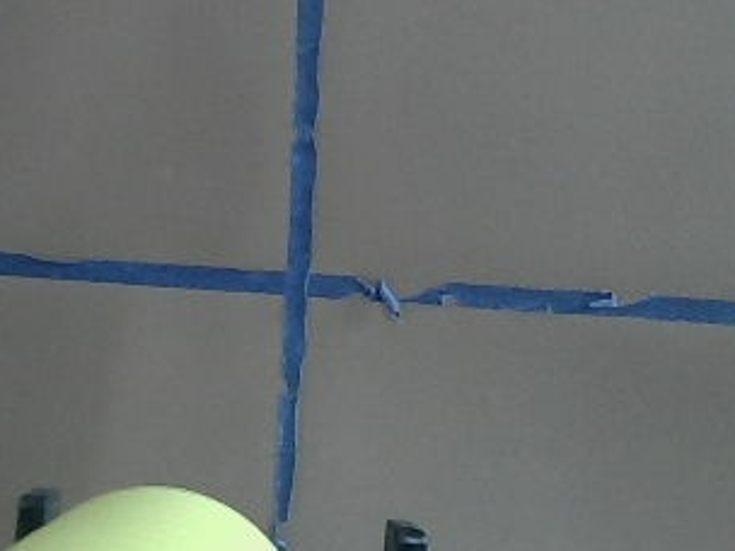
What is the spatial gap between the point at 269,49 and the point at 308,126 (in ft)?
0.113

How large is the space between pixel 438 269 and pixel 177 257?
0.351ft

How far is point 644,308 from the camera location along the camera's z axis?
0.467 meters

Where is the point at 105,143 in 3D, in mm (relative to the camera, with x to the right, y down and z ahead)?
(-107, -54, 445)

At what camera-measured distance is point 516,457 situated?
0.479 m

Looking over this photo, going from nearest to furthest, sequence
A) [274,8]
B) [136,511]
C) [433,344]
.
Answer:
[136,511], [274,8], [433,344]

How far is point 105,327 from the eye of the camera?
1.515 feet

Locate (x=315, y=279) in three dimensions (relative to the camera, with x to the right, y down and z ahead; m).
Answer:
(-0.022, 0.001, 0.460)

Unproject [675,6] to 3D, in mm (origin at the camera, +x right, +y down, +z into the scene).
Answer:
(117, -103, 442)

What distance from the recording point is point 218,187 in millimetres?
451

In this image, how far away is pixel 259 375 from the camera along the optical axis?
468 millimetres

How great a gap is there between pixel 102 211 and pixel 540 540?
0.755 ft

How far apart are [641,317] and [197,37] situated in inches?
8.31

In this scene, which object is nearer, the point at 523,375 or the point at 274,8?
the point at 274,8

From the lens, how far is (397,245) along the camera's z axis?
18.05 inches

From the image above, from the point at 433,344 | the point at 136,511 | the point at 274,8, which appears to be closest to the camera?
the point at 136,511

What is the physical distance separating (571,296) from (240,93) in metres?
0.157

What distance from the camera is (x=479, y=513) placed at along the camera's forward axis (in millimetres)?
484

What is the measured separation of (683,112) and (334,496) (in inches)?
8.28

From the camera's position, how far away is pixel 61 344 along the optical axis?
0.463 m

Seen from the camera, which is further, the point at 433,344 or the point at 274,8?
the point at 433,344

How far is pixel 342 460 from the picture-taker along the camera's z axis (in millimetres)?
478
